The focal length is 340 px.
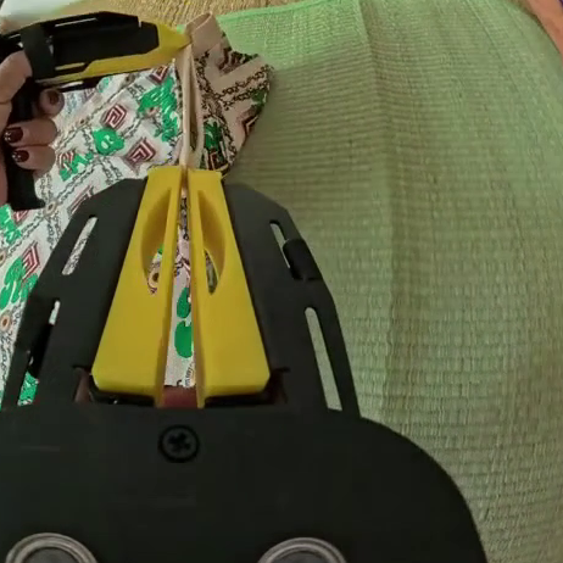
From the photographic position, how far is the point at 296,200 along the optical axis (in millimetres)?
274

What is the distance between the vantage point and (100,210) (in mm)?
83

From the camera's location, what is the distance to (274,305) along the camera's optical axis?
8.1 centimetres

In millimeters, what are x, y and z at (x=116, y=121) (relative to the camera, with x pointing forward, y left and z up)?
(349, 199, 191)

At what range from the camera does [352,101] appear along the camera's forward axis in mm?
291

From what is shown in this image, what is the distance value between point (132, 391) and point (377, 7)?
45.2cm

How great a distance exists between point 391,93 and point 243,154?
154 mm

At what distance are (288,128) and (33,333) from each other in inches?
11.27

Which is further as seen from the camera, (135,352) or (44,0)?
(44,0)

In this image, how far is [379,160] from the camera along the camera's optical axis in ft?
0.885

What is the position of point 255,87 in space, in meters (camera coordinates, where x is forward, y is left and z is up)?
(0.287, 0.018, 0.180)

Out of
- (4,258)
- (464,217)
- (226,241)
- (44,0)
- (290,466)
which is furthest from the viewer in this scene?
(44,0)

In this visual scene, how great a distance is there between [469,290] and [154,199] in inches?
8.72

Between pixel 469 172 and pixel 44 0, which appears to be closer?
pixel 469 172

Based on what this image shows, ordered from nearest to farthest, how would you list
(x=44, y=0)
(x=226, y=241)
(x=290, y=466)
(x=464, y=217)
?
(x=290, y=466) → (x=226, y=241) → (x=464, y=217) → (x=44, y=0)

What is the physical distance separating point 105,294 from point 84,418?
0.100 ft

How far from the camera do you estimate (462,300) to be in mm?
231

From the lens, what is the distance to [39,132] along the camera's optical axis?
0.514 feet

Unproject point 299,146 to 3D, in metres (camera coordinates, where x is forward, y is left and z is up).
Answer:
(0.288, -0.019, 0.116)

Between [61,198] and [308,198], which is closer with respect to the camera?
[308,198]

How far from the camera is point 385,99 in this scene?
28.4cm

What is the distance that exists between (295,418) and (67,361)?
0.044 metres

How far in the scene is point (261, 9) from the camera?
36.1 centimetres
